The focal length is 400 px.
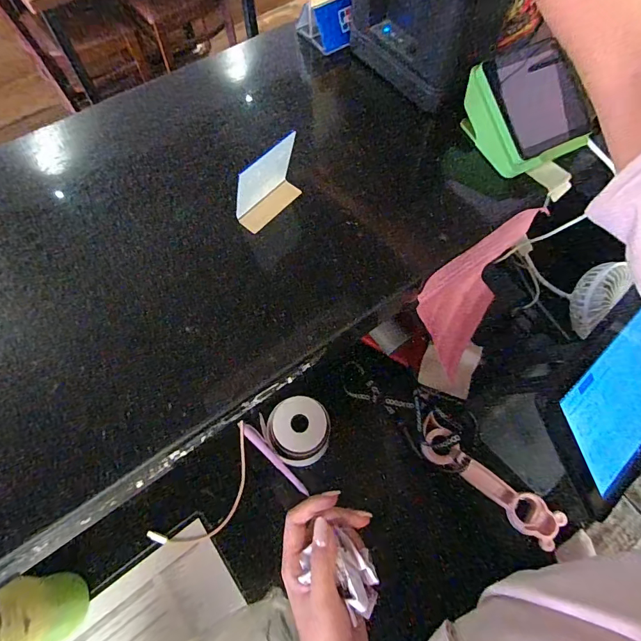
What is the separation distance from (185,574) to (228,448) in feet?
0.50

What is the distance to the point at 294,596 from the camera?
311mm

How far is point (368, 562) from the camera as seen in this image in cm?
30.4

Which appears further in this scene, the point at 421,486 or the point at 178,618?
the point at 421,486

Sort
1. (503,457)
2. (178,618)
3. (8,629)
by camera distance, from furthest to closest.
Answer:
(503,457), (178,618), (8,629)

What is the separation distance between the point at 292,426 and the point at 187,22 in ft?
6.42

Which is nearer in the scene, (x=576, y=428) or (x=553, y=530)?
(x=576, y=428)

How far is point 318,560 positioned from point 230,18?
217.7 cm

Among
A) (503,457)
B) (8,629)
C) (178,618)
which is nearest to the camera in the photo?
(8,629)

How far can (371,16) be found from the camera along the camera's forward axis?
1.271 ft

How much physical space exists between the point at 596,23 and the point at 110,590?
0.69 metres

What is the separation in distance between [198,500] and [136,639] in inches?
6.19

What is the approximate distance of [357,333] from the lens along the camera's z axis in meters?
0.59

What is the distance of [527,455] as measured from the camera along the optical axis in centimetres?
54.3

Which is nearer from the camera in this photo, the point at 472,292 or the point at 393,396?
the point at 472,292

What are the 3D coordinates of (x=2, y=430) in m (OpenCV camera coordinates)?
(-0.227, 0.079, 0.284)

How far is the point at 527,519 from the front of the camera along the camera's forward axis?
0.51 metres

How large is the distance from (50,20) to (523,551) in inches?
71.75

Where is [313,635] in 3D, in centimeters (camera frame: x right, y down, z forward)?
(-0.5, 23.3, 29.4)

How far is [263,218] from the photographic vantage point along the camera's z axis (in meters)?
0.34

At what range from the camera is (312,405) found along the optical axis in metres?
0.50

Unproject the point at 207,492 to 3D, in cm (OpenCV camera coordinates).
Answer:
(-14.9, 22.7, 52.3)

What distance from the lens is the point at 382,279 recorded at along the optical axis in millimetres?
562
